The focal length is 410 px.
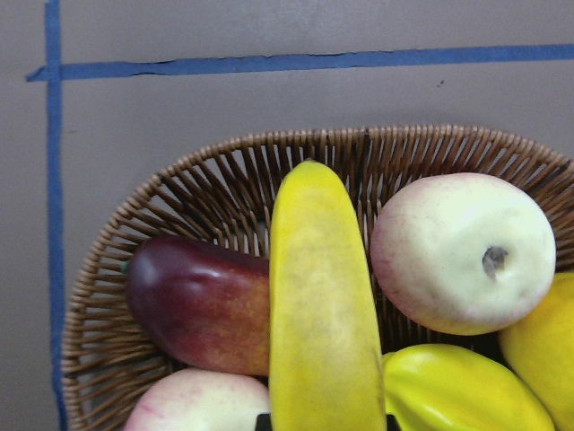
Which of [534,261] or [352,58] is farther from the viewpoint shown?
[352,58]

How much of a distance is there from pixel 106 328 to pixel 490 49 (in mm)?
282

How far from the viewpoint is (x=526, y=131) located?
260 millimetres

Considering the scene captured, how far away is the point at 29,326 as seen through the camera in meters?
0.252

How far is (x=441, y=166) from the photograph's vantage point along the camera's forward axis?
0.230 metres

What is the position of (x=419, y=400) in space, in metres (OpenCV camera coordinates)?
(0.059, 0.084, 0.187)

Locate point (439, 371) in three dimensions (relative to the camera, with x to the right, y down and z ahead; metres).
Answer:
(0.070, 0.073, 0.193)

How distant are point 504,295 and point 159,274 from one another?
15.5 cm

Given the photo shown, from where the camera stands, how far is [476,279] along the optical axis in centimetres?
17.6

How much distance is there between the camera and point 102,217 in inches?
10.05

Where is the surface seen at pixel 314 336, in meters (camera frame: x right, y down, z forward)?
(0.008, 0.039, 0.133)

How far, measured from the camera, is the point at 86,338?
214 mm

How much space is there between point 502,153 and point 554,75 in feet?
0.292

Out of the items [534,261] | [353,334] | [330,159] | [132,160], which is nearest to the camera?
[353,334]

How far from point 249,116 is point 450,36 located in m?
0.137

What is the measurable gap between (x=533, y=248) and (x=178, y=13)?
239 millimetres

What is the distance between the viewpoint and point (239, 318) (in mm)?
192

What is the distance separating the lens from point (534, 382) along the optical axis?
0.657ft

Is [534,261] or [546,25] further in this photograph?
[546,25]

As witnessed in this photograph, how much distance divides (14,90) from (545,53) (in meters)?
0.335

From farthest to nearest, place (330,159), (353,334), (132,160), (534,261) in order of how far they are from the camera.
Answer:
1. (132,160)
2. (330,159)
3. (534,261)
4. (353,334)

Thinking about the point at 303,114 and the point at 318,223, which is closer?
the point at 318,223

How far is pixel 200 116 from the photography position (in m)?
0.258
